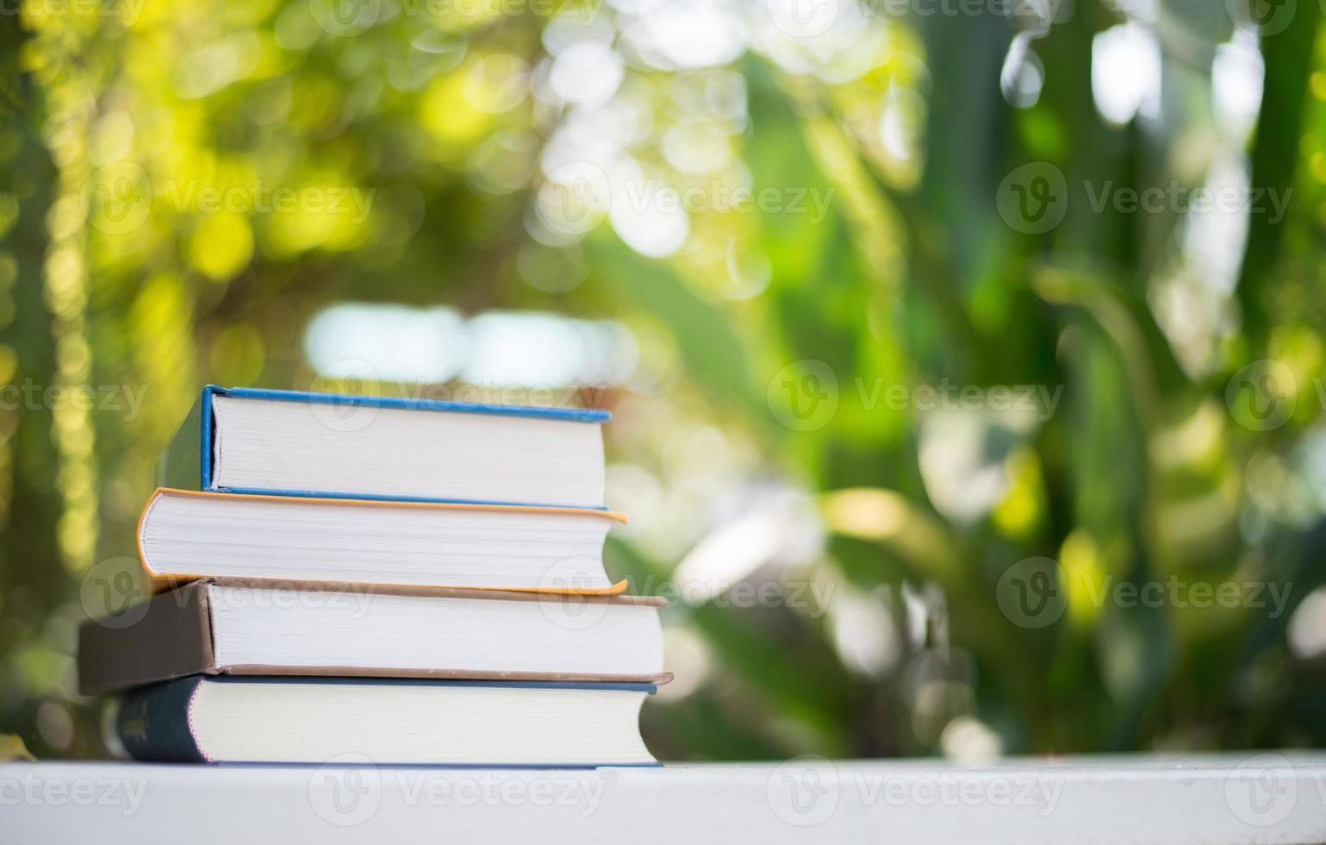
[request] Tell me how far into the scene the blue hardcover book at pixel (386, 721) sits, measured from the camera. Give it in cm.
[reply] 57.3 cm
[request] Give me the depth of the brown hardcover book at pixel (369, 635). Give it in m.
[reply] 0.572 m
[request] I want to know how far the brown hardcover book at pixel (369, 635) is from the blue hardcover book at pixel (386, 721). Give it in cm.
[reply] 2.8 cm
